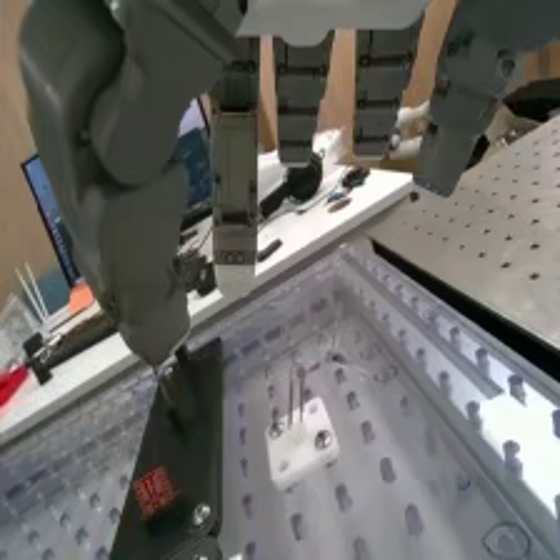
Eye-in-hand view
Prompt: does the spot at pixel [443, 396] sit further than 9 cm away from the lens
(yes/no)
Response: Yes

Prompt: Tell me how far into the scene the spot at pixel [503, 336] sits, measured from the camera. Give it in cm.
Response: 22.1

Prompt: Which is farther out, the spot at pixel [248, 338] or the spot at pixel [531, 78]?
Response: spot at pixel [531, 78]

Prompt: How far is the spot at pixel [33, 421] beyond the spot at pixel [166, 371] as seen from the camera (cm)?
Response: 32.2

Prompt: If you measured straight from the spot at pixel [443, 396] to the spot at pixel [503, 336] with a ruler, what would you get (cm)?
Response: 6.6

